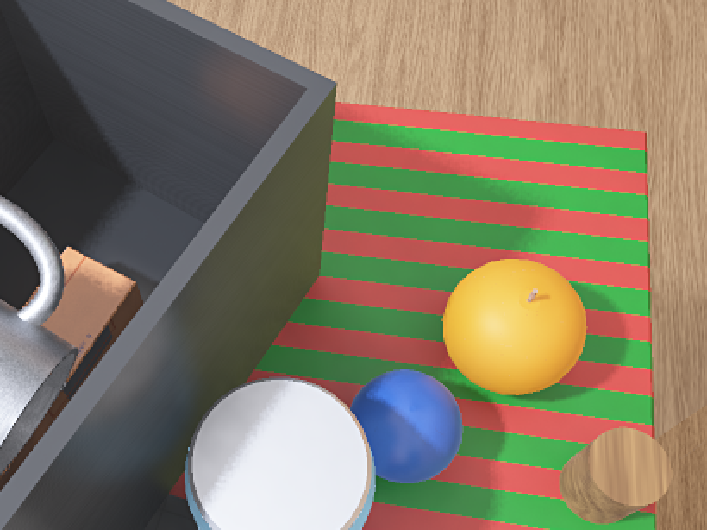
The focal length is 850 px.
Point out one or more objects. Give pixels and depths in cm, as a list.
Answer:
- ball [409,425]: 40.3 cm

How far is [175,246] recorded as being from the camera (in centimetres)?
49.4

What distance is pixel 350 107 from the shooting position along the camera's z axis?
1.820 feet

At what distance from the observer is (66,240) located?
1.609 ft

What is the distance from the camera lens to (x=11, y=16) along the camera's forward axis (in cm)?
42.4

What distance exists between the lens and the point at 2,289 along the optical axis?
0.473 metres

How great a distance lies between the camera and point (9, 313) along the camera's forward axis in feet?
1.048
